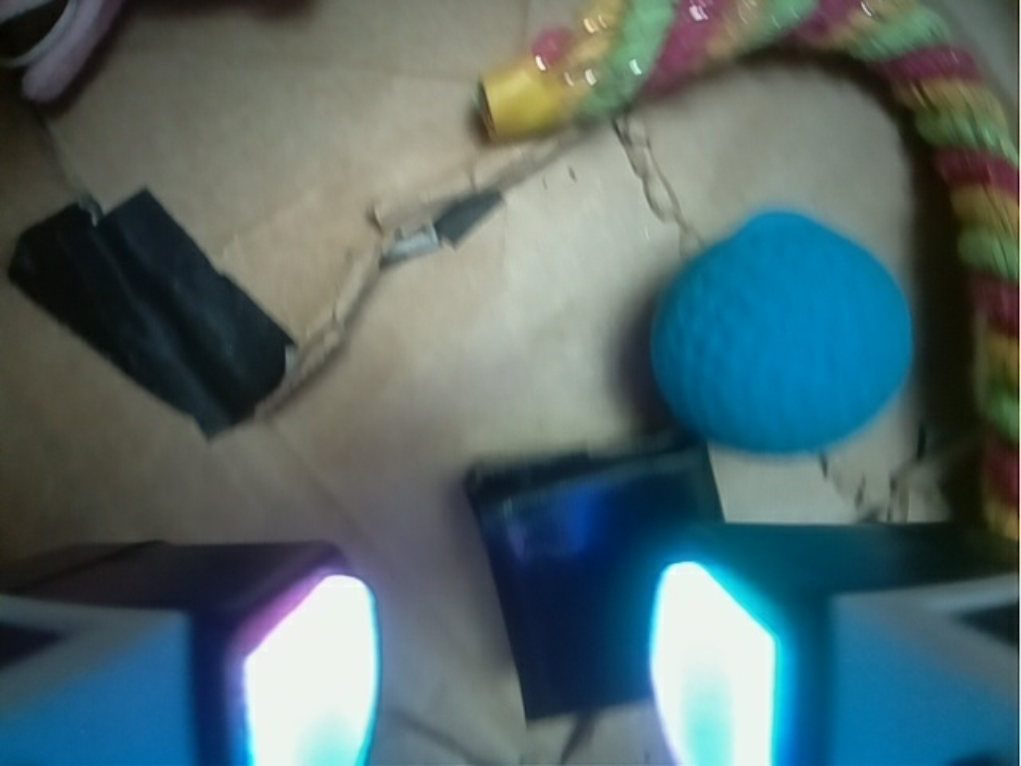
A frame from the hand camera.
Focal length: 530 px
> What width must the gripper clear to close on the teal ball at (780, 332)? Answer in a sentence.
It's about 4 centimeters across.
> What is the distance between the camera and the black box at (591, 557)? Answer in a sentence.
The camera is 9 centimeters from the black box at (591, 557).
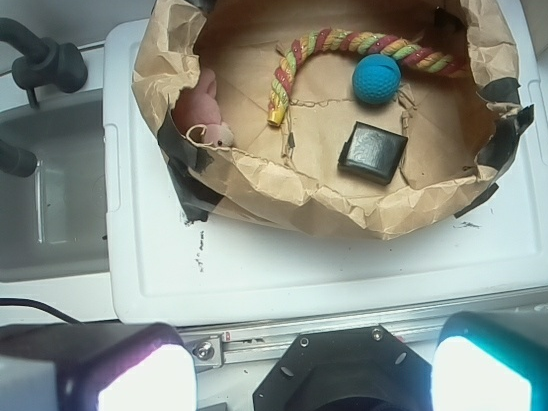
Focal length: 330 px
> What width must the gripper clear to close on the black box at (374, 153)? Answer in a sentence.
It's about 5 centimeters across.
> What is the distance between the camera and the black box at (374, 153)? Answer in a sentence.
The camera is 28 centimeters from the black box at (374, 153).
